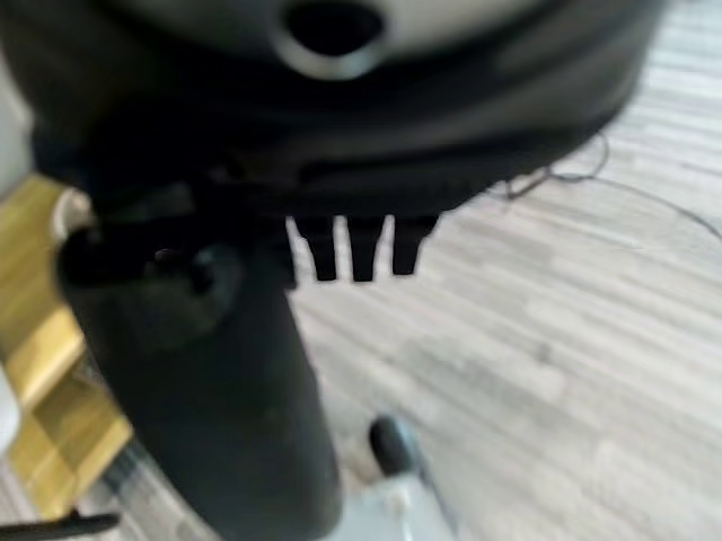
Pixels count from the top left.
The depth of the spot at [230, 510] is 9.3 centimetres.
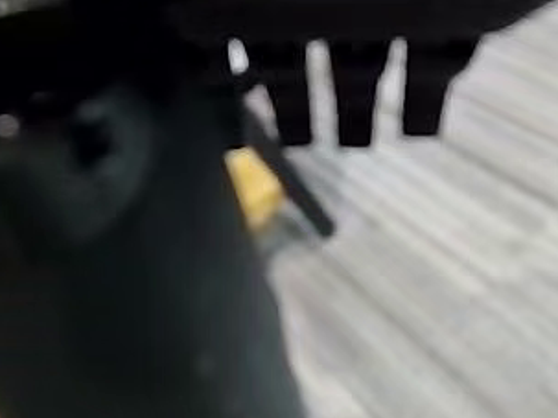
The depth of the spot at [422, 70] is 10.0 centimetres.
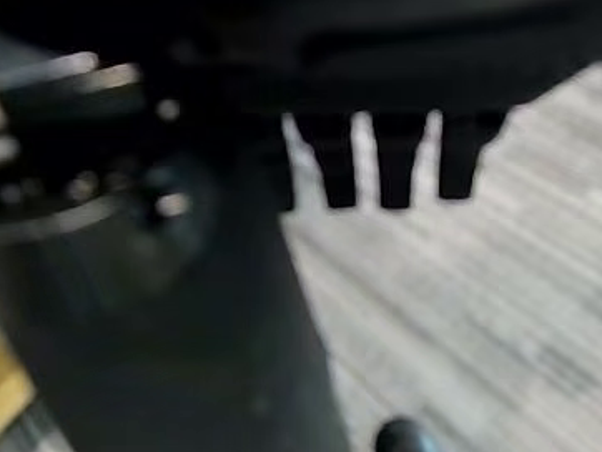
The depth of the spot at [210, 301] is 7.4 centimetres.
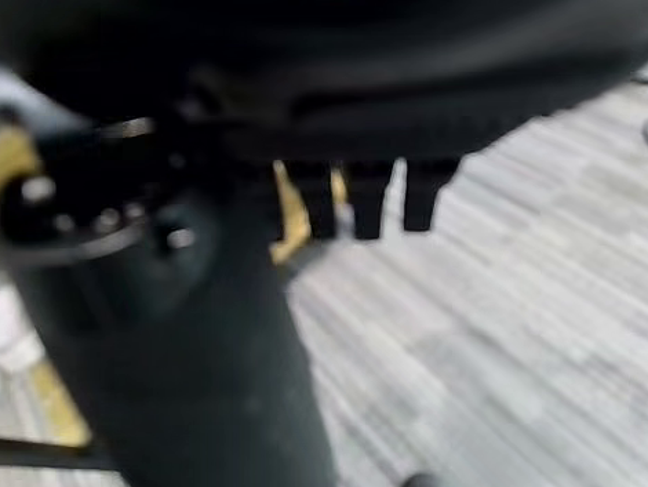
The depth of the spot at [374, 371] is 58.8 centimetres.
